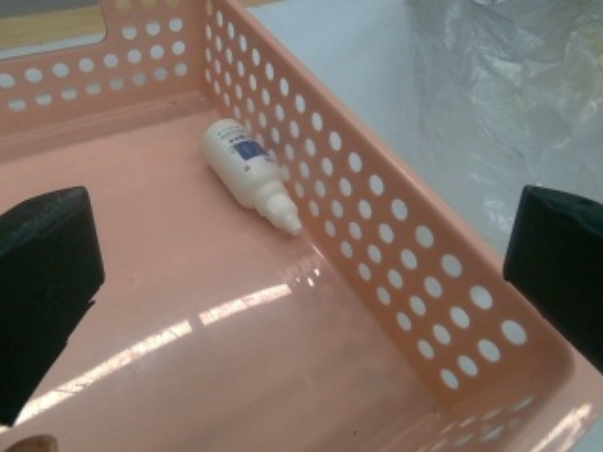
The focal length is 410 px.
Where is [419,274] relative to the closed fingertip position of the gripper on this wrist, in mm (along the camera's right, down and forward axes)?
(49, 24, 63)

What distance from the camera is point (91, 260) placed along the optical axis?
0.08m

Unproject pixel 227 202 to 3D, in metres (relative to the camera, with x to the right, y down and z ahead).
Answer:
(-0.045, -0.014, 0.243)

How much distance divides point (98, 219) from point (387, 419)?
181 mm

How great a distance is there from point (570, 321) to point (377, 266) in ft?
0.39

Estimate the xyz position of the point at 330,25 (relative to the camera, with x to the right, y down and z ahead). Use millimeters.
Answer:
(27, -193, 393)

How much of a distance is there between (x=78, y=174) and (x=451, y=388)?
0.760 feet

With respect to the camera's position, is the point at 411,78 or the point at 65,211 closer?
the point at 65,211

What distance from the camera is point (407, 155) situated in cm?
29.4

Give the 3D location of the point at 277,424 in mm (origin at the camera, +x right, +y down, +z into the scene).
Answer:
(-10, 86, 176)

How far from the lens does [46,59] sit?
23.2 cm

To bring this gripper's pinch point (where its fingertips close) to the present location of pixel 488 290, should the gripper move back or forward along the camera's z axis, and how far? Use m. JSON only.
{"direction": "forward", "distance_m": 0.036}

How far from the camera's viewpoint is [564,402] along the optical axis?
0.12 m

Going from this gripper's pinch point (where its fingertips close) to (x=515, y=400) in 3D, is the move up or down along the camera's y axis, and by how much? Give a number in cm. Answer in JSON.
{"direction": "down", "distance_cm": 6.2}

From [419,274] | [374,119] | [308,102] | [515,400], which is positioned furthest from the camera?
[374,119]

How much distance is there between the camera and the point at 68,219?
0.231 ft

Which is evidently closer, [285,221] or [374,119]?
[285,221]

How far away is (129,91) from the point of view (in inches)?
10.65

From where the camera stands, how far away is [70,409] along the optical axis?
16.6 cm

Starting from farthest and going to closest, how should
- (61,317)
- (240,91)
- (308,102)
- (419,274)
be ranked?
(240,91) → (308,102) → (419,274) → (61,317)

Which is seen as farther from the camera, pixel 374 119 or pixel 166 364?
pixel 374 119

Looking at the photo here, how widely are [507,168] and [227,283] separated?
0.715 feet

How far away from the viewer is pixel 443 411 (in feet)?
0.60

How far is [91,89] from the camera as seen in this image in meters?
0.26

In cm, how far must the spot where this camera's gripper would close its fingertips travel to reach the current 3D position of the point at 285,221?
11.0

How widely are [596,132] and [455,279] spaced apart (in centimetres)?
24.4
